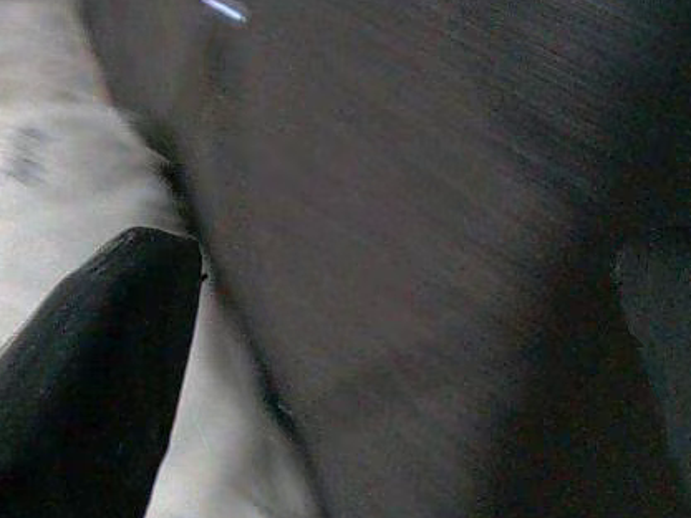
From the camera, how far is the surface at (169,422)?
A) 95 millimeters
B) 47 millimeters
A

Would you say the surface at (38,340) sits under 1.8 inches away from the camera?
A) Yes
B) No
B

